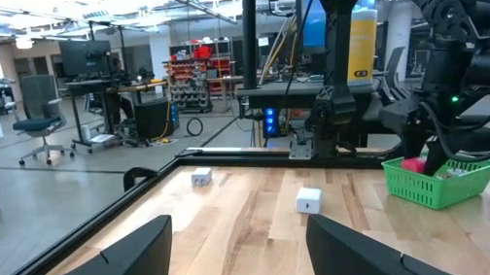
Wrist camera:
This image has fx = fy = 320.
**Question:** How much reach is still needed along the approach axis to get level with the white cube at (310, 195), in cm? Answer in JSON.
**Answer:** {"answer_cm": 38.0}

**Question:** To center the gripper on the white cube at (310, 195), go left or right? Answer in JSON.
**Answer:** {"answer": "right"}

